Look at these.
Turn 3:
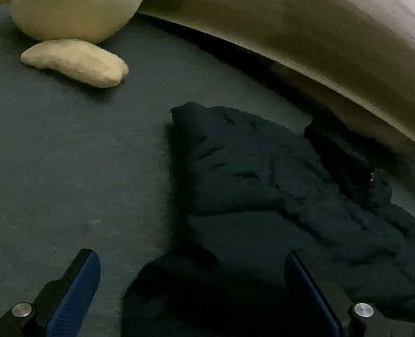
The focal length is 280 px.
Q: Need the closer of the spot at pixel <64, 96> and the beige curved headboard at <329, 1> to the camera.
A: The spot at pixel <64, 96>.
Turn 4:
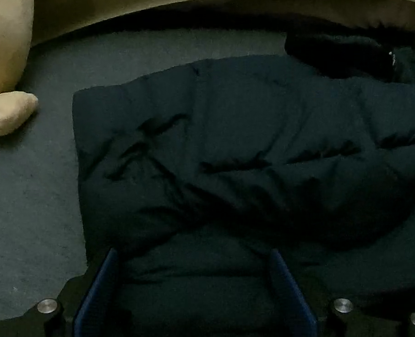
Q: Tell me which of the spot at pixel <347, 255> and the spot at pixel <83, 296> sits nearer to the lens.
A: The spot at pixel <83, 296>.
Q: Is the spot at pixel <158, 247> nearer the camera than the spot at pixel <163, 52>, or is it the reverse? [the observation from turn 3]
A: The spot at pixel <158, 247>.
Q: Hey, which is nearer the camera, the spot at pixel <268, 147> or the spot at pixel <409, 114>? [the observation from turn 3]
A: The spot at pixel <268, 147>.
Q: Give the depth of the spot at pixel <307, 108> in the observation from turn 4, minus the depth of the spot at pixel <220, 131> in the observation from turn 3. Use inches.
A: -5.1 inches.
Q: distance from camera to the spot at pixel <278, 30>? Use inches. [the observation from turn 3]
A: Roughly 16.2 inches.
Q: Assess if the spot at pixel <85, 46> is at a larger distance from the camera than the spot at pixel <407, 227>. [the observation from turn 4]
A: Yes.
